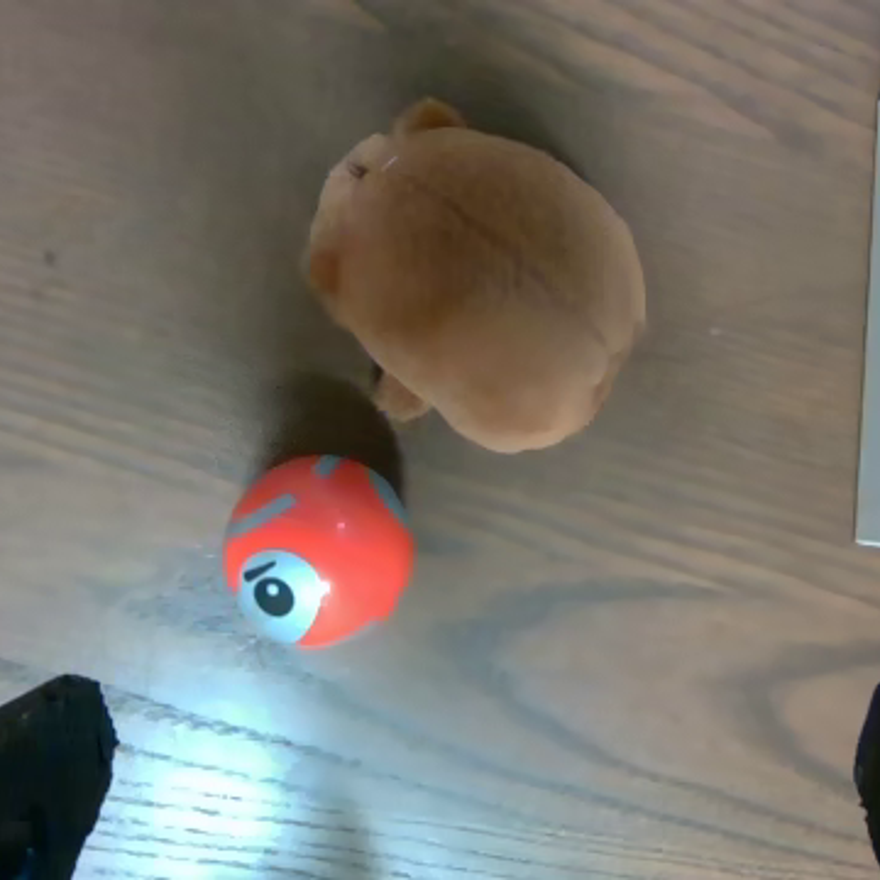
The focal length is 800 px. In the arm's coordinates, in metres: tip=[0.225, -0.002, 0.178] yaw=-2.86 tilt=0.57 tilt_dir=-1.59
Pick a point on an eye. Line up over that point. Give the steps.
Eye: at (284, 587)
Spot straight below the gripper: (378, 595)
Gap right in the picture ≈ -0.027 m
Gap up in the picture ≈ 0.003 m
Picture right, in the arm's axes = (cos(yaw), sin(yaw)) = (cos(-2.86), sin(-2.86)) = (-0.961, -0.278)
Picture up, in the arm's axes = (-sin(yaw), cos(yaw)) = (0.278, -0.961)
Move = gap right · picture right + gap up · picture up = -0.027 · (-0.961, -0.278) + 0.003 · (0.278, -0.961) = (0.027, 0.005) m
Target = tip + move = (0.225, -0.002) + (0.027, 0.005) = (0.252, 0.003) m
Distance to move = √(0.027² + 0.005²) = 0.027 m
Lined up to begin with (within 0.02 m)? 0.027 ≥ 0.02, so no
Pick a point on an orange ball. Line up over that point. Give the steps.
Orange ball: at (316, 548)
Spot straight below the gripper: (378, 595)
Gap right in the picture ≈ -0.018 m
Gap up in the picture ≈ 0.014 m
Picture right, in the arm's axes = (cos(yaw), sin(yaw)) = (cos(-2.86), sin(-2.86)) = (-0.961, -0.278)
Picture up, in the arm's axes = (-sin(yaw), cos(yaw)) = (0.278, -0.961)
Move = gap right · picture right + gap up · picture up = -0.018 · (-0.961, -0.278) + 0.014 · (0.278, -0.961) = (0.021, -0.008) m
Target = tip + move = (0.225, -0.002) + (0.021, -0.008) = (0.246, -0.010) m
Distance to move = √(0.021² + (-0.008)²) = 0.022 m
Lined up to begin with (within 0.02 m)? 0.022 ≥ 0.02, so no
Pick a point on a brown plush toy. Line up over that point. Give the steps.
Brown plush toy: at (475, 265)
Spot straight below the gripper: (378, 595)
Gap right in the picture ≈ 0.021 m
Gap up in the picture ≈ 0.092 m
Picture right, in the arm's axes = (cos(yaw), sin(yaw)) = (cos(-2.86), sin(-2.86)) = (-0.961, -0.278)
Picture up, in the arm's axes = (-sin(yaw), cos(yaw)) = (0.278, -0.961)
Move = gap right · picture right + gap up · picture up = 0.021 · (-0.961, -0.278) + 0.092 · (0.278, -0.961) = (0.005, -0.094) m
Target = tip + move = (0.225, -0.002) + (0.005, -0.094) = (0.230, -0.096) m
Distance to move = √(0.005² + (-0.094)²) = 0.094 m
Lined up to begin with (within 0.02 m)? 0.094 ≥ 0.02, so no
